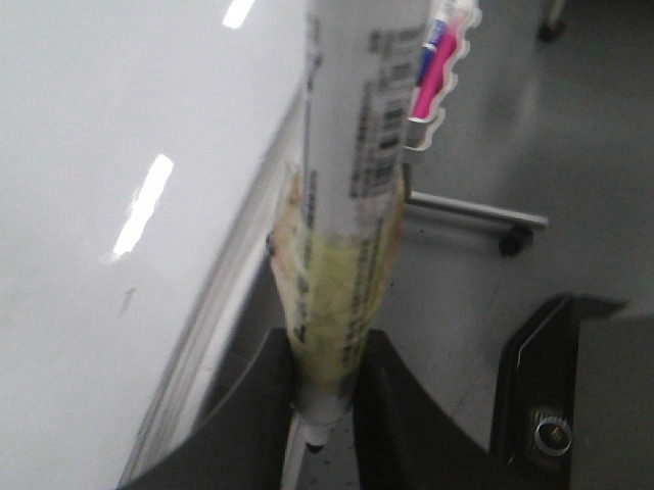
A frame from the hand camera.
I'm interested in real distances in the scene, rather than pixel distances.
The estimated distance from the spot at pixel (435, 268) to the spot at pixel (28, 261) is 1016 mm.
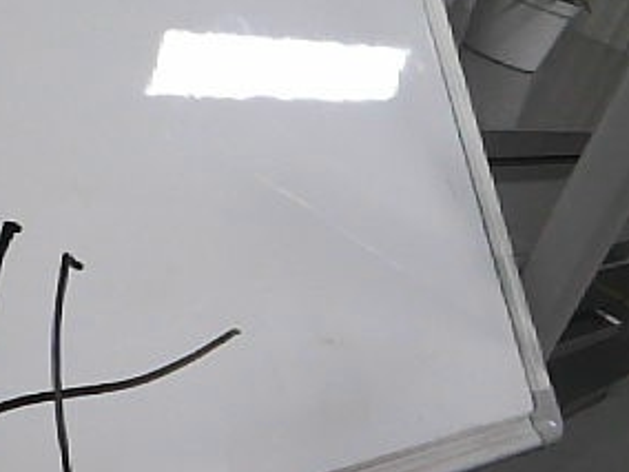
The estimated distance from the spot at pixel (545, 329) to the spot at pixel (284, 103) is 225 mm.
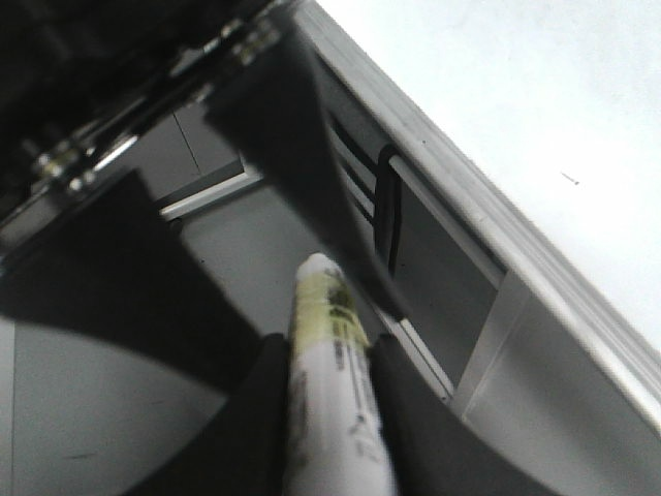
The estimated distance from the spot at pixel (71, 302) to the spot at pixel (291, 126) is 61 mm.
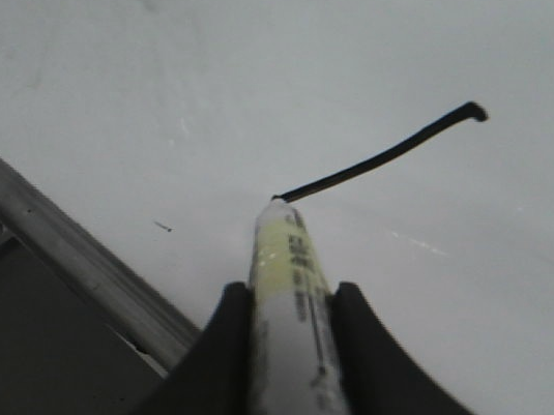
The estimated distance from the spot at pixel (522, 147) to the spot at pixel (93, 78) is 169 mm.
